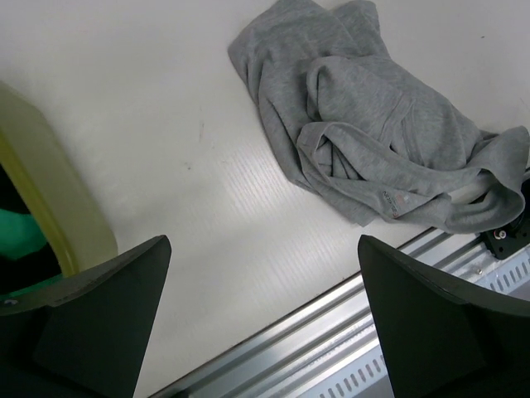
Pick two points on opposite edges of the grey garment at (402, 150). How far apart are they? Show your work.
Real size: about 38.2 cm
Edge pixels: (249, 24), (495, 226)
Size in the image = sqrt((495 - 249)^2 + (226 - 24)^2) = 318 px
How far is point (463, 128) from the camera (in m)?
0.378
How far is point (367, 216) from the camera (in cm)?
36.9
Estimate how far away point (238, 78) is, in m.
0.369
